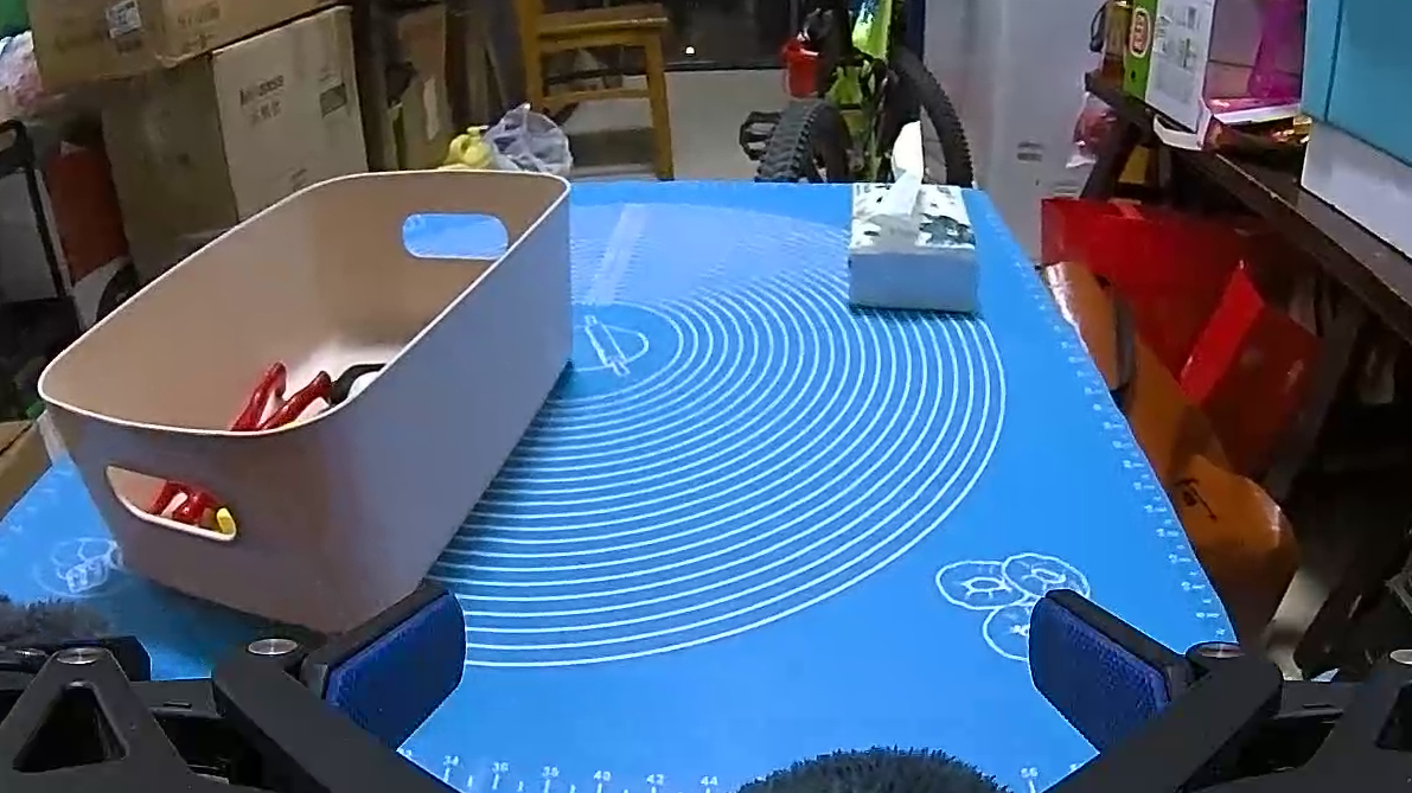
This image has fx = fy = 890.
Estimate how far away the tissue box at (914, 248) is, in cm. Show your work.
Real size ≈ 8.9 cm
Opposite edges: (848, 248), (975, 248)
Apparent size = 975 - 848 = 127 px
Distance = focal length * real size / apparent size = 890 * 8.9 / 127 = 62.4 cm
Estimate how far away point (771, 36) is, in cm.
334.2
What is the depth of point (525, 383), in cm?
47.4
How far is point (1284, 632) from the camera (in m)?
0.919
